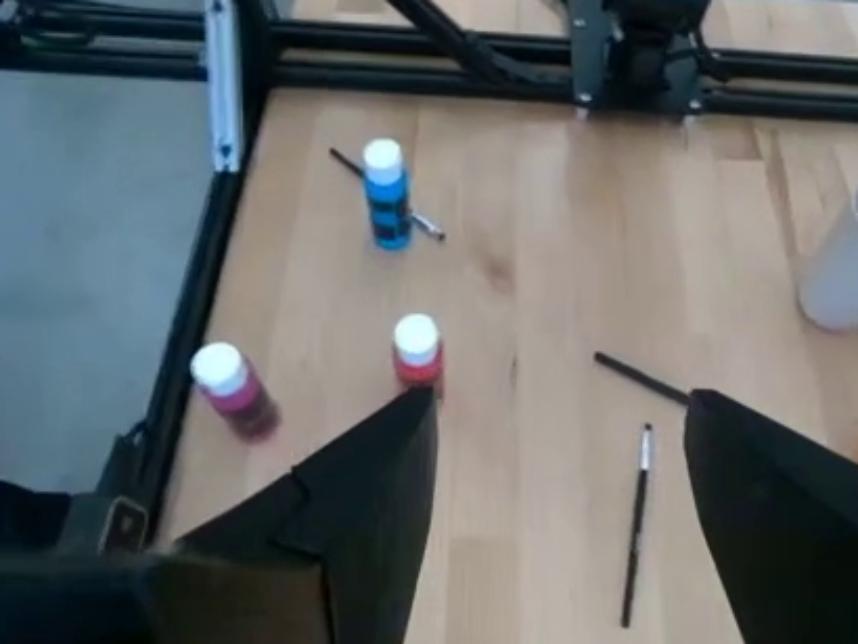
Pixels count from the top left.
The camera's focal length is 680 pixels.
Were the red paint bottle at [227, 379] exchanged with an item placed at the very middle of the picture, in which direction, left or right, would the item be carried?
left

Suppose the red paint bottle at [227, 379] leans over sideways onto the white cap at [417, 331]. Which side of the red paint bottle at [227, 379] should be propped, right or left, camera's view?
right

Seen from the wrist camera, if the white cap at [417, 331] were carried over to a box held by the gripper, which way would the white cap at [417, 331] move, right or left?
right

